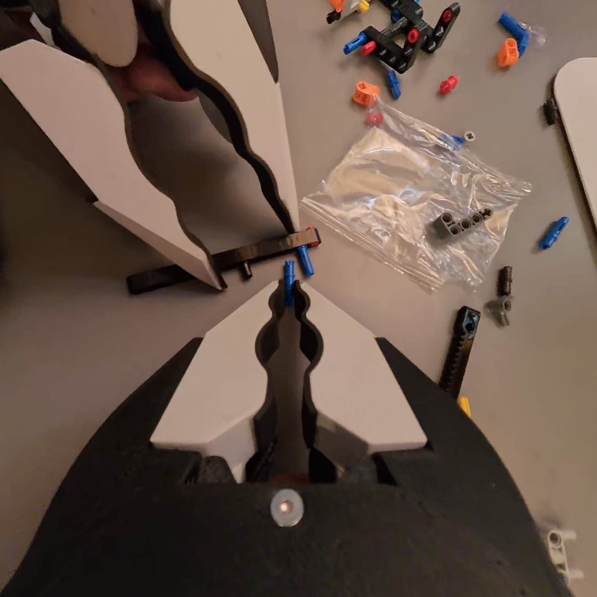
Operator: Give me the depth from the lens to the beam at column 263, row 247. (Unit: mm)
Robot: 153 mm
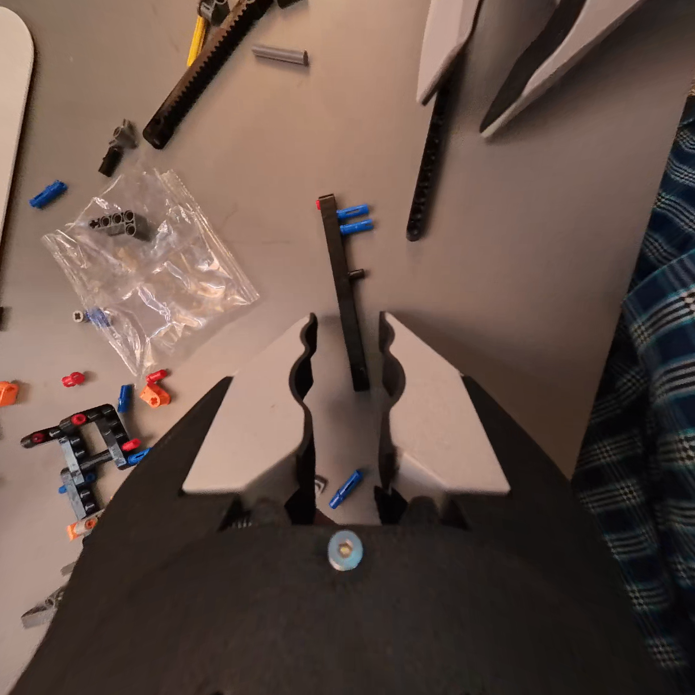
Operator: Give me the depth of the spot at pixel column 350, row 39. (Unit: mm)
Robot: 153 mm
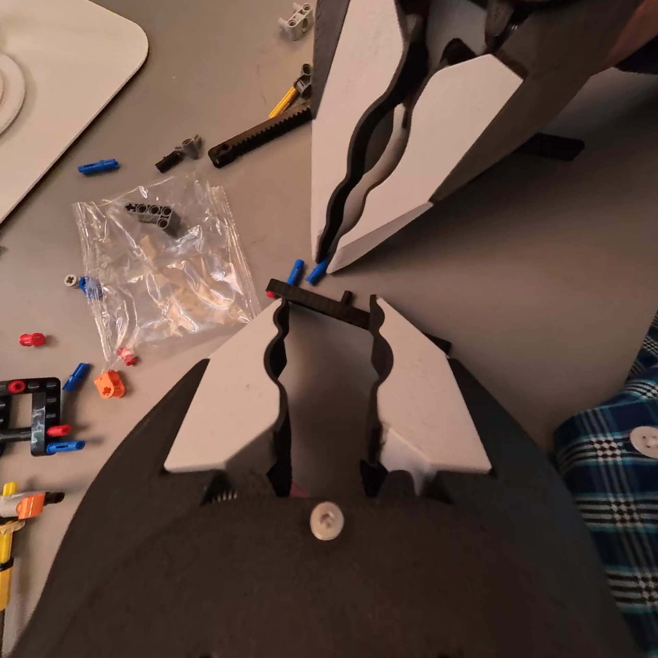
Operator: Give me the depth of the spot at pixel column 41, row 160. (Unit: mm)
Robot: 180 mm
